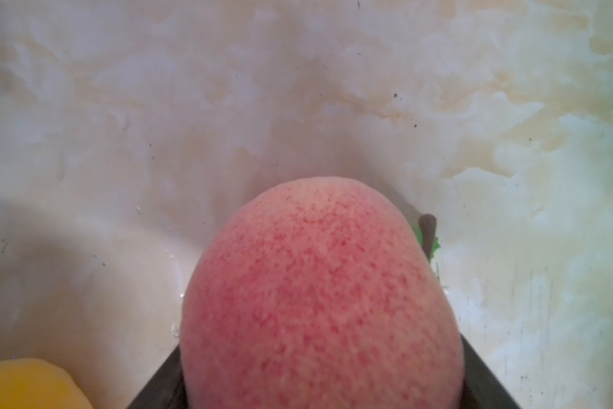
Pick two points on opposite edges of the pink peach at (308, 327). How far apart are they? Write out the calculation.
Actual span ≈ 5.6 cm
Endpoints: (181, 327), (456, 327)
Span in pixels = 456 − 181 = 275 px
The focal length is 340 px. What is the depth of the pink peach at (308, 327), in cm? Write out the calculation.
Depth = focal length × actual span ÷ span in pixels = 340 × 5.6 ÷ 275 = 6.9 cm
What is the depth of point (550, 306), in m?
0.14
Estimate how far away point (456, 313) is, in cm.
13.4
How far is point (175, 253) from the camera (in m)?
0.12
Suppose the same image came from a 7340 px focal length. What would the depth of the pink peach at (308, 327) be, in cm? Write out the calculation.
Depth = focal length × actual span ÷ span in pixels = 7340 × 5.6 ÷ 275 = 149.5 cm
